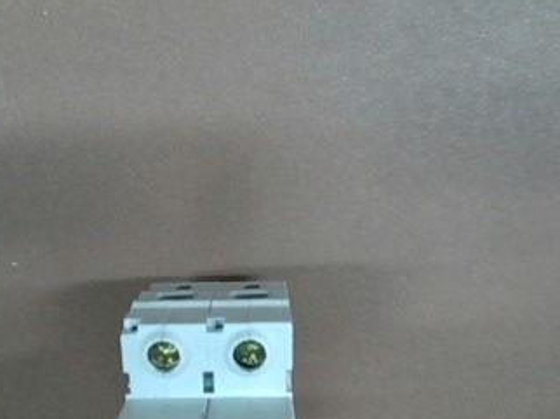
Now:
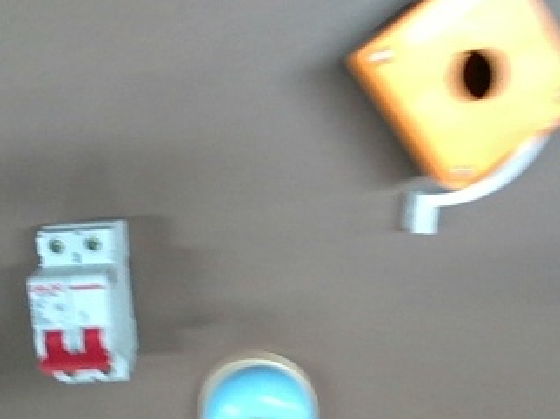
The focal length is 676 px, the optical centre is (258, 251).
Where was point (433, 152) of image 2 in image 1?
out of view
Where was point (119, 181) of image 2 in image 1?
[276, 200]
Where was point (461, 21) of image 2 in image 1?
out of view
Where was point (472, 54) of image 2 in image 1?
out of view
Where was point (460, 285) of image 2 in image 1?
out of view
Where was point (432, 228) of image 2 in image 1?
out of view
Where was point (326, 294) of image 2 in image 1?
out of view
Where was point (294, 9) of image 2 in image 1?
out of view
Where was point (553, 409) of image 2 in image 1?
out of view
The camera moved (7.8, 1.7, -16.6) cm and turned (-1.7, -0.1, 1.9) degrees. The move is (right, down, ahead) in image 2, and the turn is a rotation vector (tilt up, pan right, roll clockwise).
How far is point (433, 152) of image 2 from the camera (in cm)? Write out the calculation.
In image 1: out of view, so can't triangulate
Estimated depth ≈ 29.7 cm
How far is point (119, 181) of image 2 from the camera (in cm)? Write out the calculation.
In image 1: (276, 200)
Lens distortion: small
Corrected for the turn = (276, 200) rotated by (1.7, 0.1, -1.9) degrees = (275, 179)
Disparity in x = 275 - 119 = 156 px
Pixels from centre = 275 - 258 = 17 px
Depth = (focal length * move right - pixels from centre * move ahead) / disparity = (676 * 7.8 - 17 * (-16.6)) / 156 = (5272.8 - (-282.2)) / 156 = 5555 / 156 = 35.6 cm
